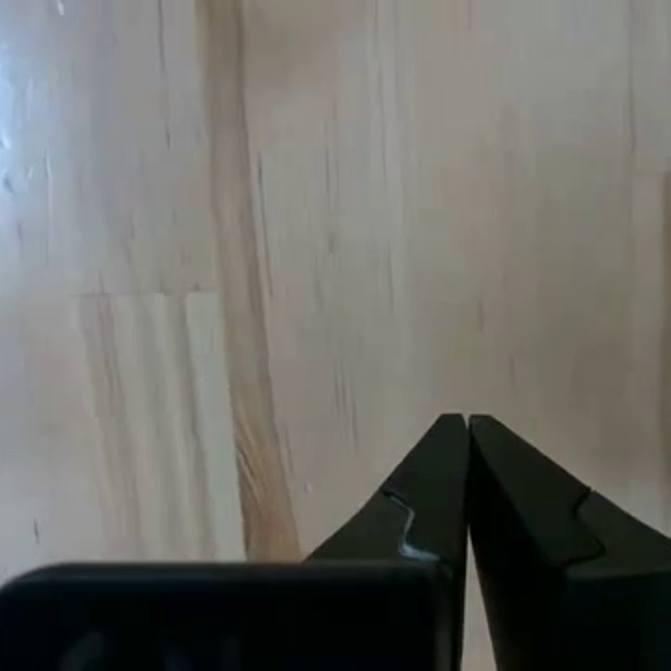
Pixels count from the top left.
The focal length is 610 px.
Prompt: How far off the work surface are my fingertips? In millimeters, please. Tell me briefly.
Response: To bring its tips level with the work surface, the hand must descend 17 mm.

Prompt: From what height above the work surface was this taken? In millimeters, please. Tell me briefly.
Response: The lens's height over the work surface is 122 mm.

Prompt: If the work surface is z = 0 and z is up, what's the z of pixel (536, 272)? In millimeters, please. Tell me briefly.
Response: Measured up from the work surface, pixel (536, 272) is at 0 mm.

